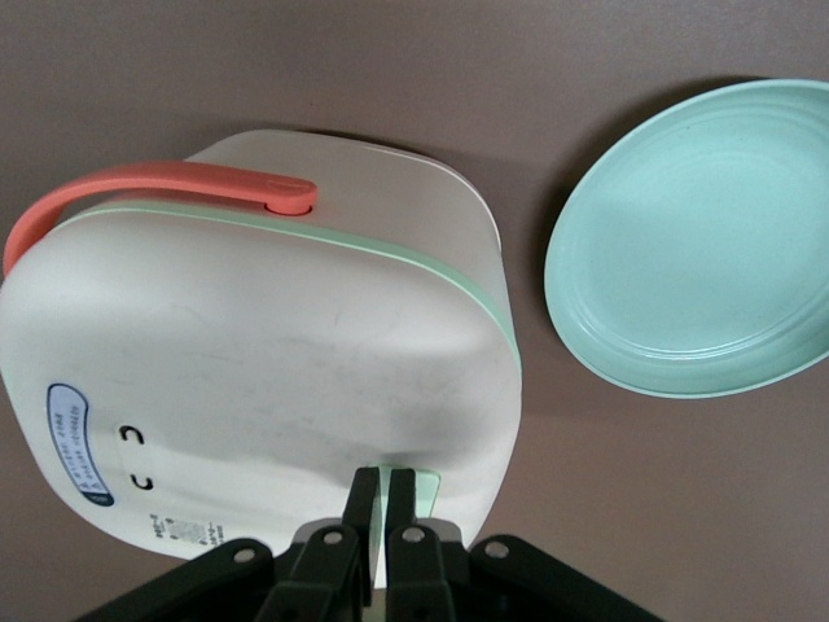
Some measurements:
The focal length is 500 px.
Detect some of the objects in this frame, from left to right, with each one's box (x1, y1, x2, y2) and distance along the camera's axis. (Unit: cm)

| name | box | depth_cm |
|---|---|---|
| white plastic container | [0, 131, 521, 557] | 15.2 |
| mint green plate | [545, 80, 829, 398] | 30.4 |

